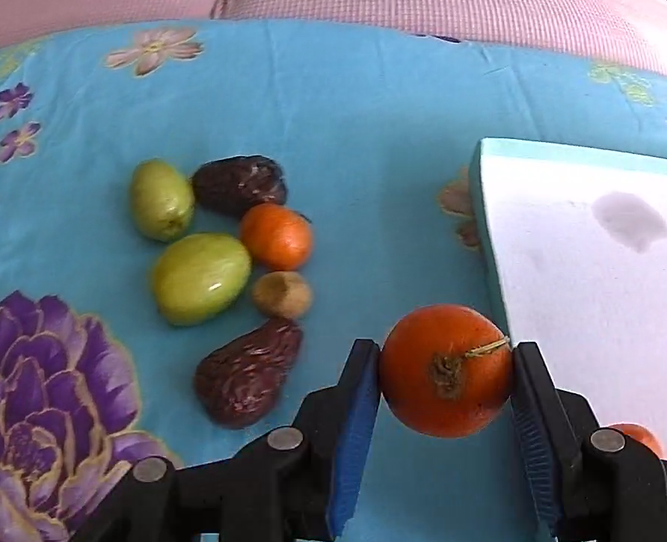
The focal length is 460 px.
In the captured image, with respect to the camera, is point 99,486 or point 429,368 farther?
point 99,486

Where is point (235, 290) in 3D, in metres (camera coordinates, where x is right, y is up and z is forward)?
(-0.045, -0.009, 0.208)

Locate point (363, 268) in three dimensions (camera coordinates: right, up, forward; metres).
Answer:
(0.015, 0.001, 0.233)

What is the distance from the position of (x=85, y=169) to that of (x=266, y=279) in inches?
6.25

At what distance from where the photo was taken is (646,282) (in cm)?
22.4

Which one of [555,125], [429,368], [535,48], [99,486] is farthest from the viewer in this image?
[535,48]

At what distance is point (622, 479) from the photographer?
5.8 centimetres

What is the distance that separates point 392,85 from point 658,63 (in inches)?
14.46

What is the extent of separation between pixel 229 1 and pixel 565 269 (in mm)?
460

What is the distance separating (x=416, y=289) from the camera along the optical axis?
0.744ft

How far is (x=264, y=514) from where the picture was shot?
0.064 m

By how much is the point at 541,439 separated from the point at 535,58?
39.1 centimetres

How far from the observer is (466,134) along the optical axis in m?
0.294

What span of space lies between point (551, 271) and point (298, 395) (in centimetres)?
14.8

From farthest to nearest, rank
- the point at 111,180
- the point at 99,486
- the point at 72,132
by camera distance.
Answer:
the point at 72,132
the point at 111,180
the point at 99,486

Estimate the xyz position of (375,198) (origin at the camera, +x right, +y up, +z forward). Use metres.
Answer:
(0.023, 0.041, 0.260)

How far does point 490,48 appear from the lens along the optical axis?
364 mm

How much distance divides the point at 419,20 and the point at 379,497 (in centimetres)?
43.2

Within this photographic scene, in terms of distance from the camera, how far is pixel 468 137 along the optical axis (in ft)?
0.962

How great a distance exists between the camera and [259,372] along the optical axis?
179 mm

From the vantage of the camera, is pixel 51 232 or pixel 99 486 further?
pixel 51 232

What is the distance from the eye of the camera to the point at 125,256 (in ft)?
0.762

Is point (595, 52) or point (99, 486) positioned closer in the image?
point (99, 486)
